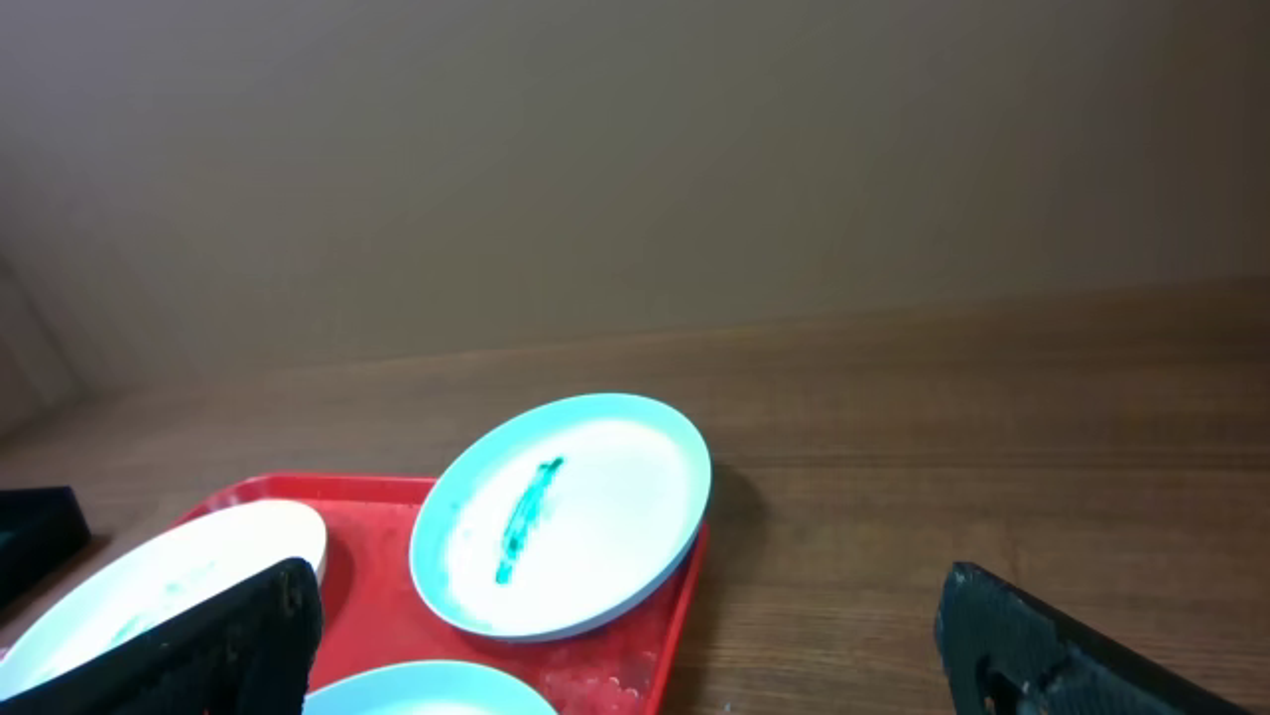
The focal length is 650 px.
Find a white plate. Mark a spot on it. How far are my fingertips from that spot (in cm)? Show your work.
Where the fingertips would meet: pixel (627, 591), depth ≈ 9.5 cm
White plate: pixel (548, 543), depth ≈ 37.2 cm
Forward = object depth - fingertip depth = 37.2 - 9.5 = 27.7 cm
Right of the fingertips ≈ -4.6 cm
Down from the fingertips ≈ 7.4 cm
Total distance = √(forward² + right² + down²) = √(27.7² + (-4.6)² + 7.4²) = 29.0 cm
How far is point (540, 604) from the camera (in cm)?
33.7
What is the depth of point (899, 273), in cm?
57.2
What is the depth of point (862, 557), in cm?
33.1
